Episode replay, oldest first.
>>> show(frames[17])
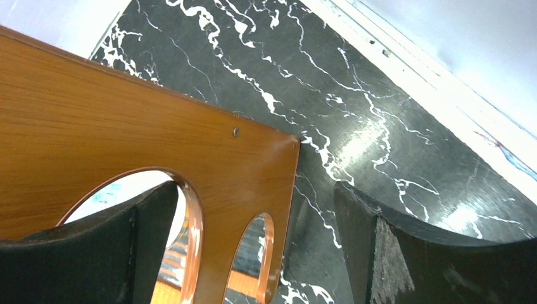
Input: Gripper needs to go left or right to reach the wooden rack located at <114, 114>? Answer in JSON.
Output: {"value": "left"}
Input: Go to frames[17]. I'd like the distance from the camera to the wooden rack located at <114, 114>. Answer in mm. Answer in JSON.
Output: {"value_mm": 108}
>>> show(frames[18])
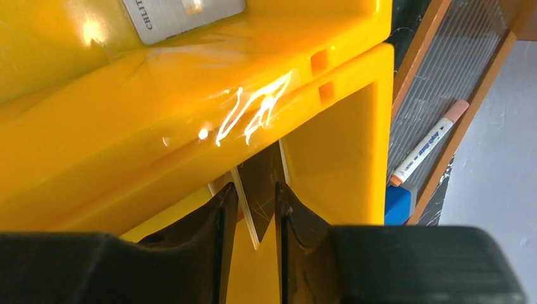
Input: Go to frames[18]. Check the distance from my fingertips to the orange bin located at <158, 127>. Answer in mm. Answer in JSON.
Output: {"value_mm": 87}
